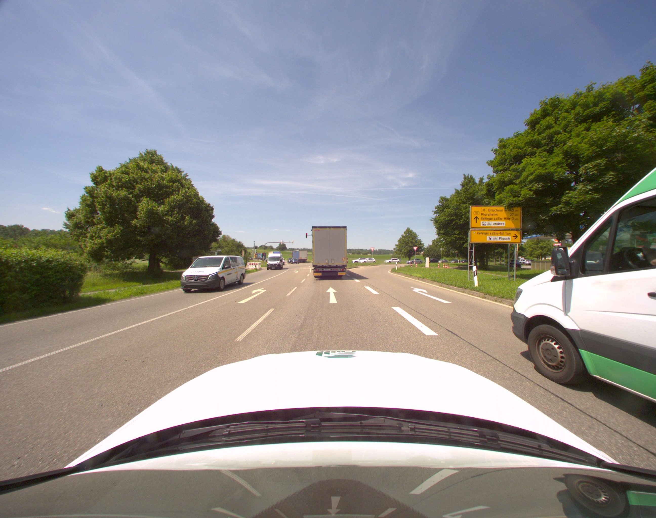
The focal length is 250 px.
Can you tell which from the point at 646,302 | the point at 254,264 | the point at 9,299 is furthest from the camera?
the point at 254,264

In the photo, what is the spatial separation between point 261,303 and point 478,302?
762 centimetres

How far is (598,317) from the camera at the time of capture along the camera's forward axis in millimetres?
2513

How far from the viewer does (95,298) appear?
33.1 feet

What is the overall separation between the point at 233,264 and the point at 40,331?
9.14 metres

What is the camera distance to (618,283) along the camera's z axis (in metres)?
2.35

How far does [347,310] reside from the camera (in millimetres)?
7296

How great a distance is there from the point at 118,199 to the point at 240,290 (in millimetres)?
13420

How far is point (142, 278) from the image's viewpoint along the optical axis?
65.0 feet

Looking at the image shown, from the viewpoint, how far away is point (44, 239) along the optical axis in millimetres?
21892

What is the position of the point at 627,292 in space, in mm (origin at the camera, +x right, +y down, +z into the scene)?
(2718, 318, 2267)

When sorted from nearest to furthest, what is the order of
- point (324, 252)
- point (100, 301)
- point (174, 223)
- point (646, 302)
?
1. point (646, 302)
2. point (100, 301)
3. point (324, 252)
4. point (174, 223)

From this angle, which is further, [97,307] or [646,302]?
[97,307]

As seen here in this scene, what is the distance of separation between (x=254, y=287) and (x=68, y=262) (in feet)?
23.4

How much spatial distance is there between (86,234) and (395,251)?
6950cm

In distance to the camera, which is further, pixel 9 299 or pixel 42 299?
pixel 42 299

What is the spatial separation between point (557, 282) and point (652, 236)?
1046 millimetres

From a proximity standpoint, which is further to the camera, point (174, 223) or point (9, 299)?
point (174, 223)

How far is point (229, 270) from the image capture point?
45.3 feet

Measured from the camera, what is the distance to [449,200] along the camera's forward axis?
33.1m

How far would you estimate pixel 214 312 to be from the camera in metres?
7.22

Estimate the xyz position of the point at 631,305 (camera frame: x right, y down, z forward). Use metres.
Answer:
(2.73, 0.43, 2.24)

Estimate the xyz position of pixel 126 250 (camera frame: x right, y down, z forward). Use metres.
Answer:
(-15.27, -0.54, 18.18)
